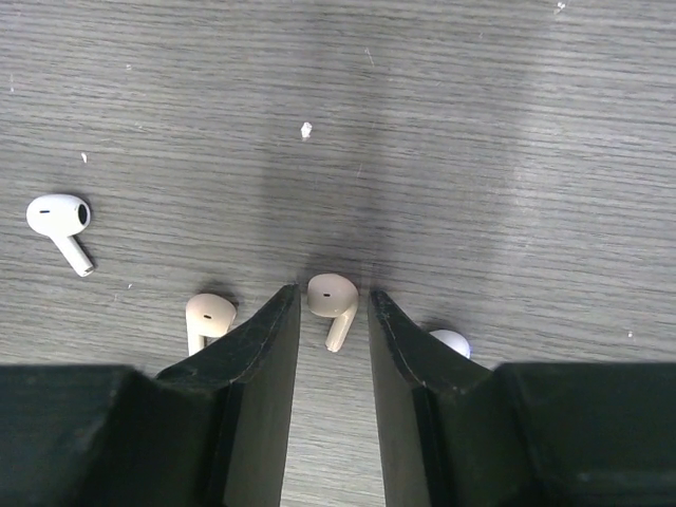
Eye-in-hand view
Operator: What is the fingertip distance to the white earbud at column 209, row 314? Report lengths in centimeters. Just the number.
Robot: 4.4
